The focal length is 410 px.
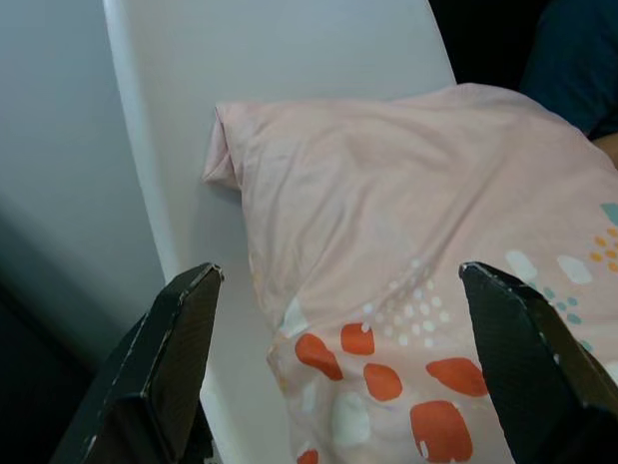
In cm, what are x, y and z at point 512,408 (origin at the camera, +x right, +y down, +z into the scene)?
(4.2, 3.7, 8.4)

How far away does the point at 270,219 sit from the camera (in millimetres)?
342

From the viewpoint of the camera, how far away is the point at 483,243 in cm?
27.8

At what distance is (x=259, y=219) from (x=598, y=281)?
0.251 m

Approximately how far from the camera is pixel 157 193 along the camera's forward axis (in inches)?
14.32

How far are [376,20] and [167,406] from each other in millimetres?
431

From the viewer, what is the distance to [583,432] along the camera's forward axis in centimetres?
6.5

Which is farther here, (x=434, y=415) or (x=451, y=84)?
(x=451, y=84)

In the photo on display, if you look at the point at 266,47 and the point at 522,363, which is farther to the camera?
the point at 266,47

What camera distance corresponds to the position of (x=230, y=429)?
39.0cm

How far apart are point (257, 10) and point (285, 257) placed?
23.5 centimetres

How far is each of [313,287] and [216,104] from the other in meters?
0.204

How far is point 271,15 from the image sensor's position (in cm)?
38.5

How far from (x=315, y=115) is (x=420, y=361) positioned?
9.21 inches

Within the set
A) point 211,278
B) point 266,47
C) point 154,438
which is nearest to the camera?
point 154,438

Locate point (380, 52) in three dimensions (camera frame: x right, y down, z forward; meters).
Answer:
(0.075, -0.188, 0.425)

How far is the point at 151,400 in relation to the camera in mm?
67

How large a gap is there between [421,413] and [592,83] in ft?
1.761

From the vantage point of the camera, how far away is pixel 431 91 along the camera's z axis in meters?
0.453

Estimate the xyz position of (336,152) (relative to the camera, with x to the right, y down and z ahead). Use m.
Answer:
(0.023, -0.066, 0.336)

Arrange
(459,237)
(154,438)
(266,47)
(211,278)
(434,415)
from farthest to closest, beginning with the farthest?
1. (266,47)
2. (459,237)
3. (434,415)
4. (211,278)
5. (154,438)

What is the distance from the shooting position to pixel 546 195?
1.011 ft

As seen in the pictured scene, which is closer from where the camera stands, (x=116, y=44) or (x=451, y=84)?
(x=116, y=44)
